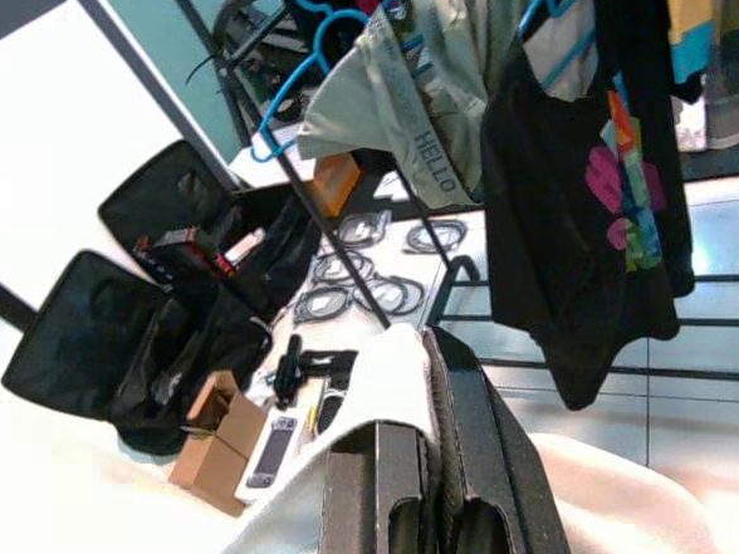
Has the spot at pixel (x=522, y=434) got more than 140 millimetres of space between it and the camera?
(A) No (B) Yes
(A)
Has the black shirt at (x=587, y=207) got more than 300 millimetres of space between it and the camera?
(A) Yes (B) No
(A)
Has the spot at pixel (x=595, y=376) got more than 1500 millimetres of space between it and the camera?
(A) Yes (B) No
(B)
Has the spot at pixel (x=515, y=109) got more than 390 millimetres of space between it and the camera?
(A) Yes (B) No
(A)
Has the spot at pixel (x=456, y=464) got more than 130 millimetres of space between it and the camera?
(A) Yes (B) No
(B)
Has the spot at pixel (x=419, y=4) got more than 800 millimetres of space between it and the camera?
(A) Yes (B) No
(B)
